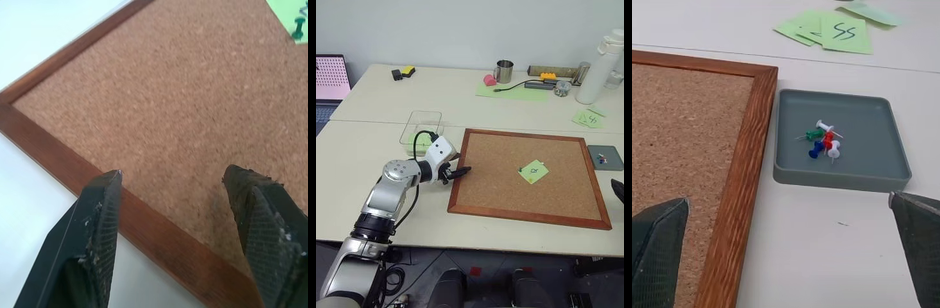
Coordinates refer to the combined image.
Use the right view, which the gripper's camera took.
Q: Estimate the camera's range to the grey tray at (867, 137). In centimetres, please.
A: 25.8 centimetres
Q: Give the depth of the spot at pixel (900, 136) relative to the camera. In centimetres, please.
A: 27.4 centimetres
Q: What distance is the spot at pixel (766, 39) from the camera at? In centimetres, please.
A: 36.3 centimetres
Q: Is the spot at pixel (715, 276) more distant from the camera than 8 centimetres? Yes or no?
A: yes
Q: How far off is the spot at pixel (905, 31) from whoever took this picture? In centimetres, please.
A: 41.5 centimetres
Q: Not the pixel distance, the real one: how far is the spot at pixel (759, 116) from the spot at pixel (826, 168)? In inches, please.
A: 2.4 inches
